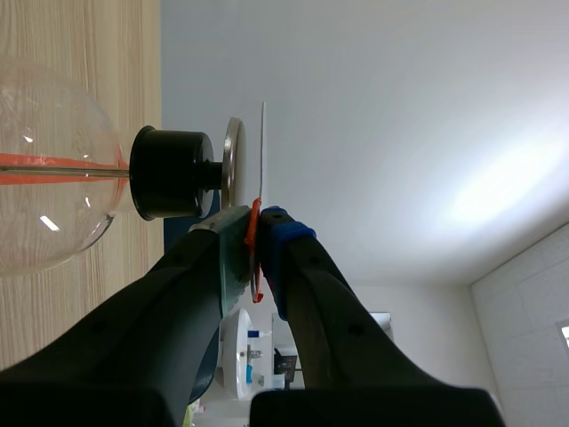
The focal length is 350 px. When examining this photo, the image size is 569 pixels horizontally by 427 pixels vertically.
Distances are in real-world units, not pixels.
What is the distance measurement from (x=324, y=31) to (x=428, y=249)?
1.680 m

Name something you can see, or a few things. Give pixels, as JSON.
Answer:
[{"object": "clamped white disc", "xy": [261, 160]}]

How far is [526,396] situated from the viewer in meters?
2.204

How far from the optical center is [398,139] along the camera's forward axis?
139.0cm

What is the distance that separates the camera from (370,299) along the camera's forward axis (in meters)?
2.820

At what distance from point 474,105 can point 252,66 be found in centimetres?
79.3

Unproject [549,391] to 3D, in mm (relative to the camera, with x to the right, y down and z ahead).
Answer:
(1534, 1064, 2024)

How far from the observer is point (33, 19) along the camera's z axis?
236 mm

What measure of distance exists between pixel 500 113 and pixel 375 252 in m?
1.241

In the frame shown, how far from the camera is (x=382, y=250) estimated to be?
2.292 m

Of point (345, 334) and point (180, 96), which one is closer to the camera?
point (345, 334)

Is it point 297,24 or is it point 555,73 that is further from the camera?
point 555,73

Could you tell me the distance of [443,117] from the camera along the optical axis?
4.220 ft

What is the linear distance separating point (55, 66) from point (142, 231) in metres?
0.229

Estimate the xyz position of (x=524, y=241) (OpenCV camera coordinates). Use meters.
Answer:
(1.452, 0.186, 2.122)

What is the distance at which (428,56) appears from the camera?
1.070 meters

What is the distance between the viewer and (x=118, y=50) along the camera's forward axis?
1.198ft

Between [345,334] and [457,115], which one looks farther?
[457,115]
